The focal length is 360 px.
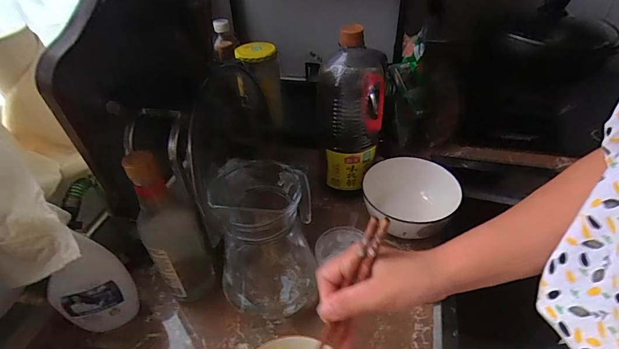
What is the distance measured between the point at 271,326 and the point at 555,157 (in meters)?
0.640

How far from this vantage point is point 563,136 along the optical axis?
81.4 centimetres

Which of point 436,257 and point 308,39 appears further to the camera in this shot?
point 308,39

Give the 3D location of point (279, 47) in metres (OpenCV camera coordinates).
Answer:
(-0.073, -0.309, 0.869)

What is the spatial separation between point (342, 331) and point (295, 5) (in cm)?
62.3

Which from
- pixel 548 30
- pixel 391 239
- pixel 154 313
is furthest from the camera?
pixel 548 30

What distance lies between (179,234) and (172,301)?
13.0 cm

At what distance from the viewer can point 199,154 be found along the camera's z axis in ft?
1.873

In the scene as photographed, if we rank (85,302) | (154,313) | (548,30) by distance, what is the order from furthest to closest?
(548,30)
(154,313)
(85,302)

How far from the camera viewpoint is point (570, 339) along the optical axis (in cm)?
27.2

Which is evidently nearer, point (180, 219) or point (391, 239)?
point (180, 219)

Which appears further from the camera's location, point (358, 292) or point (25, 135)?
point (25, 135)

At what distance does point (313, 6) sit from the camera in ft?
2.385

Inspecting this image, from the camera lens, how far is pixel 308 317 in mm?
493

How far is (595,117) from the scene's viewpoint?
0.782 meters

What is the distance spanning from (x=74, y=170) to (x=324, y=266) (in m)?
0.385

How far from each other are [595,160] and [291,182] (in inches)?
12.11

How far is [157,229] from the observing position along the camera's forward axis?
428mm

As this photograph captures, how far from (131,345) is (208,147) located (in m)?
0.309

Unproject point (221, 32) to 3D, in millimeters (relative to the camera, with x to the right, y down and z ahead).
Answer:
(-179, -288, 725)

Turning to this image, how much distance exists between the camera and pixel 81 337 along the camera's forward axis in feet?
1.591

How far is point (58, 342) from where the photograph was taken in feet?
1.597

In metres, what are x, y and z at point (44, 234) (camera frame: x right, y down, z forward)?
(-0.267, 0.060, 0.360)
